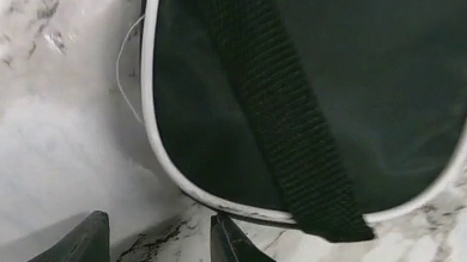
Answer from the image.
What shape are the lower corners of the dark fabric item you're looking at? They are rounded.
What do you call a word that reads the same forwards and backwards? It is called a palindrome.
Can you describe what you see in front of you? I see a dark fabric item, which looks like a bag or case, with pale piping along its edge and a dark ribbed strap running across it. It is resting on a pale, marble-patterned surface, and a loose thread sticks out at its left side. The dark tips of my gripper show at the bottom of the view.
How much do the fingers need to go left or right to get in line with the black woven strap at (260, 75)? 2.8 cm right.
